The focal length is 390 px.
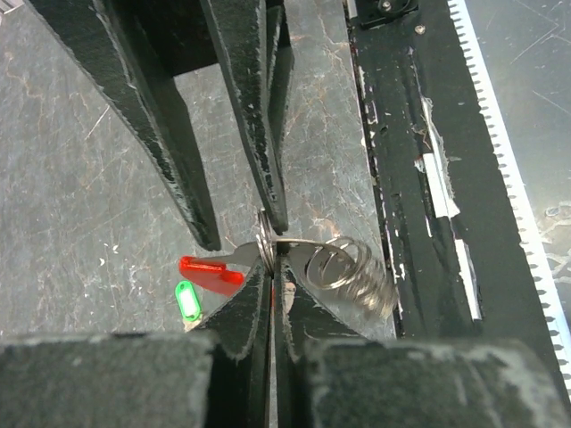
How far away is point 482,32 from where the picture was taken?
41.9cm

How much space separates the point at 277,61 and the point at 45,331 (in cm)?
49.7

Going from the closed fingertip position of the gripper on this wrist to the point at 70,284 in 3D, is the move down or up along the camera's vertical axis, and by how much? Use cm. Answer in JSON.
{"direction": "down", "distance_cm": 7.4}

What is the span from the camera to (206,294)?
16.77 inches

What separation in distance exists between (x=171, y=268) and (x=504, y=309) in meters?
0.34

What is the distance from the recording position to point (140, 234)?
48.4cm

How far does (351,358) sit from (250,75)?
9.3 centimetres

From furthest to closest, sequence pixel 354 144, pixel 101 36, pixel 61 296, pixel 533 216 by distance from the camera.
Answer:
pixel 61 296 > pixel 354 144 > pixel 533 216 > pixel 101 36

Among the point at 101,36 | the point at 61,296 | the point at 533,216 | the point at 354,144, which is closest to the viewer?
the point at 101,36

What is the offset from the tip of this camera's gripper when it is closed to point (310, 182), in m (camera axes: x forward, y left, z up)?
(0.280, -0.033, 0.054)

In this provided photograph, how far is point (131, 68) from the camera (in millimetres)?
107

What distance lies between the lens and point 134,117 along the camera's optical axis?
4.38 inches

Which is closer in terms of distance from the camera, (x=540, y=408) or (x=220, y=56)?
(x=540, y=408)

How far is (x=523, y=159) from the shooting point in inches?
14.21

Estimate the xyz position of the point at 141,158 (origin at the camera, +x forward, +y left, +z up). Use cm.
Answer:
(52.7, 19.9, 7.7)

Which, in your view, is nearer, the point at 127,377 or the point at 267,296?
the point at 127,377

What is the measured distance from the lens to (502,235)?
1.131 ft

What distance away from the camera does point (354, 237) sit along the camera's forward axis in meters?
0.39

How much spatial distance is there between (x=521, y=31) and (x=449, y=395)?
486 millimetres

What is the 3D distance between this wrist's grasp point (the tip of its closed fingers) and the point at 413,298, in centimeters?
24.5

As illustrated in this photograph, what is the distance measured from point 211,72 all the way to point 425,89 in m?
0.29

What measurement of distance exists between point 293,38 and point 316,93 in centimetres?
9.8

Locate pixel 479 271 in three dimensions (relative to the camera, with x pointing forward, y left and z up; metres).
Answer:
(0.341, -0.171, -0.051)

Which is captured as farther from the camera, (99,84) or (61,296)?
(61,296)

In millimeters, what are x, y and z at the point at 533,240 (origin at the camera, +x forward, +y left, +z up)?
(336, -215, -23)

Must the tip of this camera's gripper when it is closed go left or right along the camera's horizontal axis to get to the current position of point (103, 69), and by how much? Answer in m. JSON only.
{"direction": "left", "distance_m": 0.046}

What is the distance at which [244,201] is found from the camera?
0.45 metres
